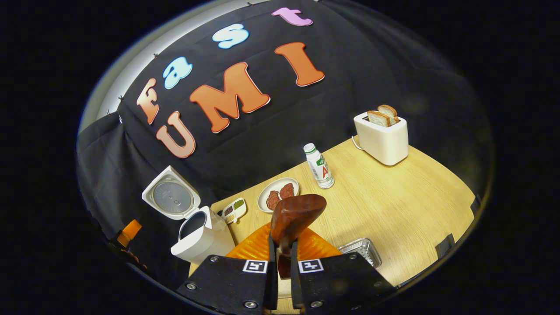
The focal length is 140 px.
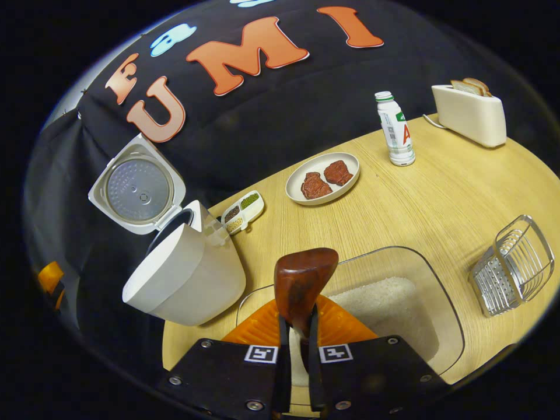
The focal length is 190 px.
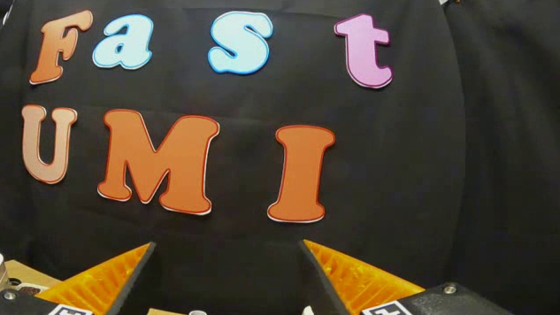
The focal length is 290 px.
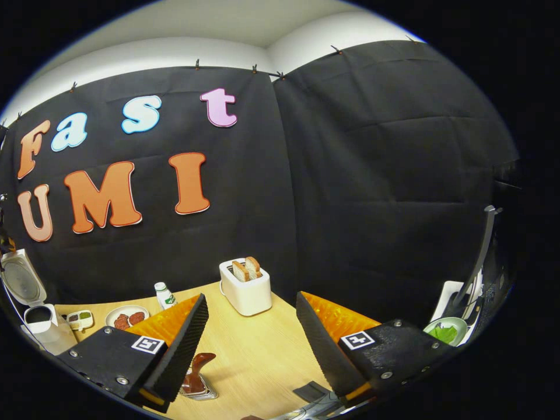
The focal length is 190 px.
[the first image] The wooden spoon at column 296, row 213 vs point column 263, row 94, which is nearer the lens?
The wooden spoon at column 296, row 213.
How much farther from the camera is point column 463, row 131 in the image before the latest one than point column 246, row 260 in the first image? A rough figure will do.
0.75 meters.
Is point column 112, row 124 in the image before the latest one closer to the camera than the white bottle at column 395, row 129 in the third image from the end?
No.
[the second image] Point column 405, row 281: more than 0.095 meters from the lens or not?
Yes.
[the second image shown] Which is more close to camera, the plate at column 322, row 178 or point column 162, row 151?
The plate at column 322, row 178.
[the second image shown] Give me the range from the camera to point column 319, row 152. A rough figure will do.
About 0.63 meters.
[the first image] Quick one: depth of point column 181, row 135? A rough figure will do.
About 0.67 meters.
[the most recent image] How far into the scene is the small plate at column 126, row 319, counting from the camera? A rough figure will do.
About 0.40 meters.
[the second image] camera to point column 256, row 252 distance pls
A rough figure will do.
About 0.41 meters.
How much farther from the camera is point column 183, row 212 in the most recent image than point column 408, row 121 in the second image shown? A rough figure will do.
0.26 meters.
